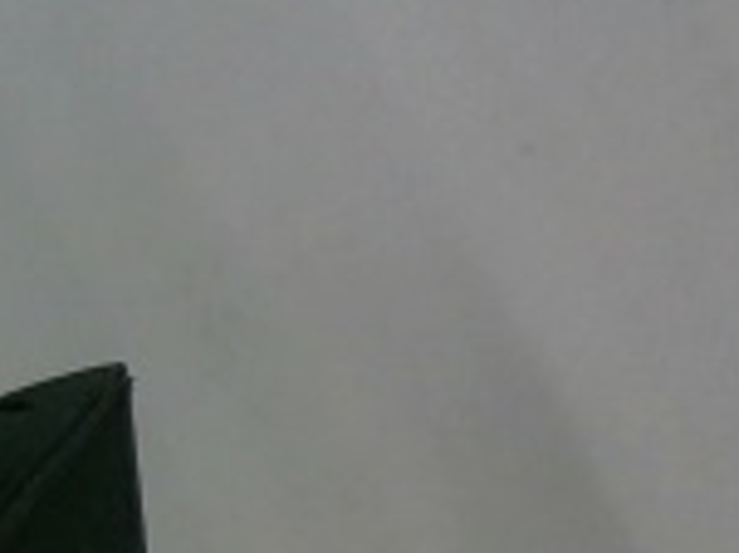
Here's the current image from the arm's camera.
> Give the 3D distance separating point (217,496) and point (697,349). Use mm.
My estimate is 103mm.
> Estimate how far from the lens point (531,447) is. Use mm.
I'd say 212mm.
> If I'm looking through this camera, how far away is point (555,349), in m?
It's about 0.215m away.
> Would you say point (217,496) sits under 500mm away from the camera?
Yep
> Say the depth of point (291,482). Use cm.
It's 21.9cm away.
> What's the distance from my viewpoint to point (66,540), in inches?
3.3in from the camera.
